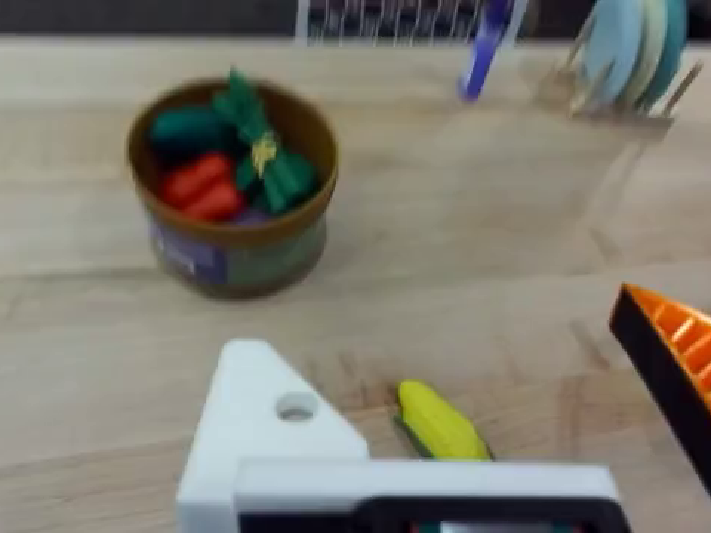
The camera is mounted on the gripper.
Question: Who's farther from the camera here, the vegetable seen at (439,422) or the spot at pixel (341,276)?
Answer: The spot at pixel (341,276)

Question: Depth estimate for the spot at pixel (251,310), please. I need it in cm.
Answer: 41.2 cm

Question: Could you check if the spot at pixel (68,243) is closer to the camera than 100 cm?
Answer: Yes

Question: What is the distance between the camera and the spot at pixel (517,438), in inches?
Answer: 15.1 in

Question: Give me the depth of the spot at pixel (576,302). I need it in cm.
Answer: 45.7 cm

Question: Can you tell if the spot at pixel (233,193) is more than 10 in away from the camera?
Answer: Yes

